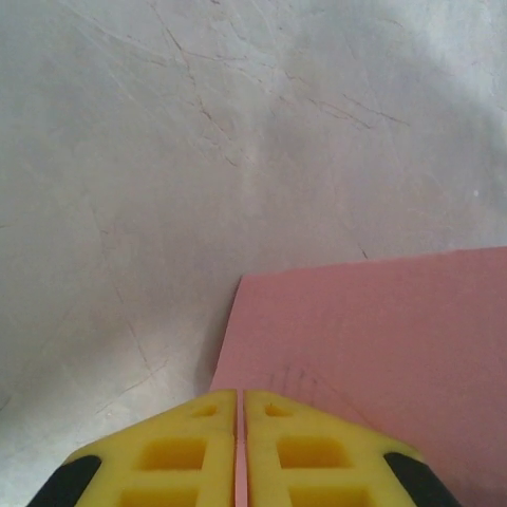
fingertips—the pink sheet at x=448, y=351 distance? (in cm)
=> 4.5
